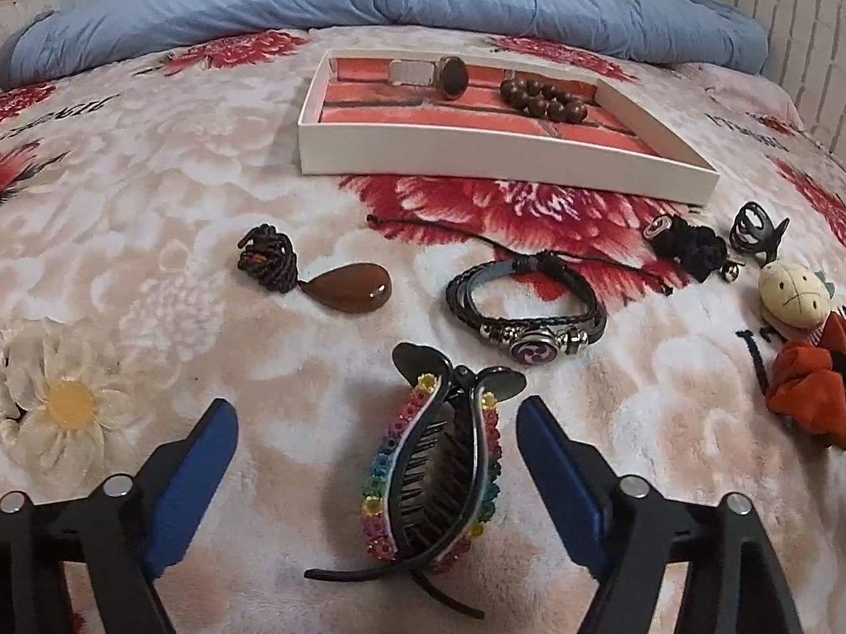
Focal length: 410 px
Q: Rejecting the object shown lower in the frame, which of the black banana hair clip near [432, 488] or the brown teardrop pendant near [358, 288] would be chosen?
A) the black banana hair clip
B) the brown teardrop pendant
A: B
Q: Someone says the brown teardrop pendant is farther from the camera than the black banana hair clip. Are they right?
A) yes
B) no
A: A
